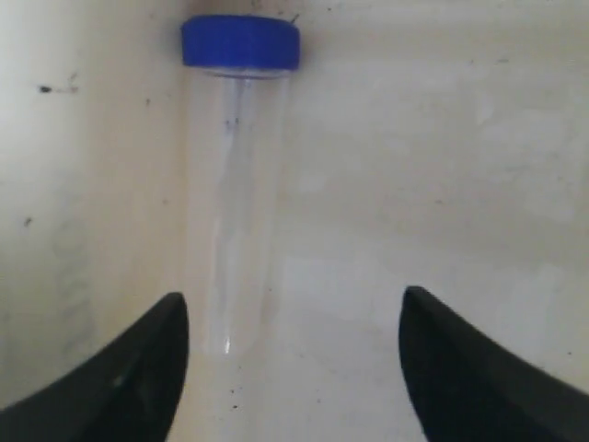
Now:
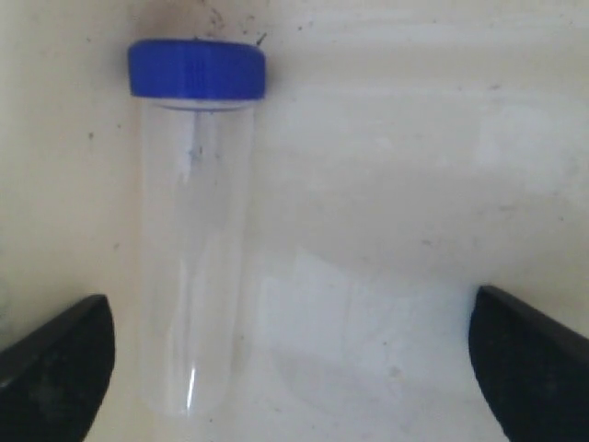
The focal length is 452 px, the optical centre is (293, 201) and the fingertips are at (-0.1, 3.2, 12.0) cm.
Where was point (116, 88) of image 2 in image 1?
[171, 60]
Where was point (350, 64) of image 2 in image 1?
[373, 41]
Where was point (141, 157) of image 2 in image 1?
[188, 122]
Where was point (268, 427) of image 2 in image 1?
[291, 372]
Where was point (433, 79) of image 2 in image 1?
[446, 55]
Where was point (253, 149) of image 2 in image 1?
[286, 118]
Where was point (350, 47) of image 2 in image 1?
[373, 25]
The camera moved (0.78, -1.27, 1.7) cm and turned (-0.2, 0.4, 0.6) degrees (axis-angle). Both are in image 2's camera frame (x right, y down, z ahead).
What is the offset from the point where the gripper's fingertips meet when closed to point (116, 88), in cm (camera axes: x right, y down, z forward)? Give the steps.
Match in image 1: (171, 60)
Lens distortion: small
With the camera's turn undone = (171, 60) rotated by (0.2, -0.4, -0.6) degrees = (166, 59)
Parallax in x = 166 − 116 = 50 px
Pixels from centre = 166 − 293 = -127 px
Depth = (focal length × move right − pixels from centre × move ahead) ÷ parallax = (452 × 0.78 − (-127) × 1.7) ÷ 50 = (352.56 − (-215.9)) ÷ 50 = 568.46 ÷ 50 = 11.4 cm
Right of the camera = (x − centre x) × depth ÷ focal length = (116 − 293) × 11.4 ÷ 452 = -4.5 cm
Down from the camera = (y − centre y) × depth ÷ focal length = (88 − 201) × 11.4 ÷ 452 = -2.9 cm
From the fingertips = (right, down, depth) − fingertips = (-4.5, -2.9, 11.4) − (-0.1, 3.2, 12.0) = (-4.4, -6.1, -0.6) cm
Between the fingers? no
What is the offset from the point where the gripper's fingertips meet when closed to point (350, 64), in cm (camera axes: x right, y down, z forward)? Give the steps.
Match in image 1: (373, 41)
Lens distortion: small
With the camera's turn undone = (373, 41) rotated by (0.2, -0.4, -0.6) degrees = (368, 39)
Parallax in y = 39 − 64 = -25 px
Pixels from centre = 39 − 201 = -162 px
Depth = (focal length × move down − pixels from centre × move ahead) ÷ parallax = (452 × (-1.27) − (-162) × 1.7) ÷ (-25) = (-574.04 − (-275.4)) ÷ (-25) = -298.64 ÷ (-25) = 11.9 cm
Right of the camera = (x − centre x) × depth ÷ focal length = (350 − 293) × 11.9 ÷ 452 = 1.5 cm
Down from the camera = (y − centre y) × depth ÷ focal length = (64 − 201) × 11.9 ÷ 452 = -3.6 cm
From the fingertips = (right, down, depth) − fingertips = (1.5, -3.6, 11.9) − (-0.1, 3.2, 12.0) = (1.6, -6.8, -0.1) cm
Between the fingers? no
